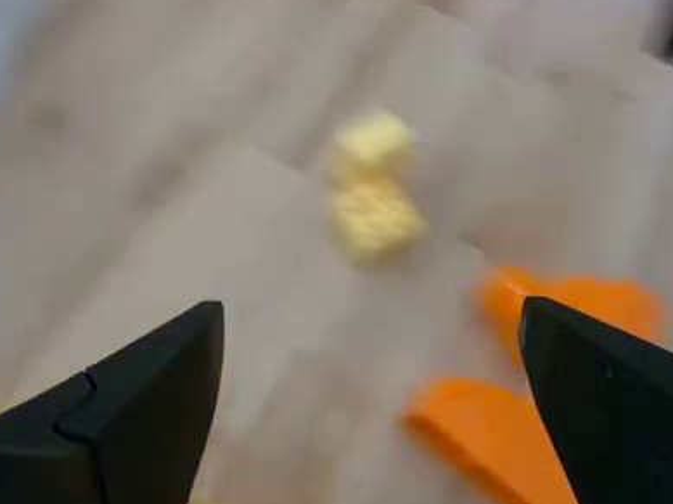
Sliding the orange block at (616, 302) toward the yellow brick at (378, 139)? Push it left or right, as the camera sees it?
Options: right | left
left
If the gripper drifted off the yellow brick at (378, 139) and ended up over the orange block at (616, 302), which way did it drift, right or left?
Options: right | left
right
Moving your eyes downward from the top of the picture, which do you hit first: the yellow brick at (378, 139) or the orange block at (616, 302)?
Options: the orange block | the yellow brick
the yellow brick
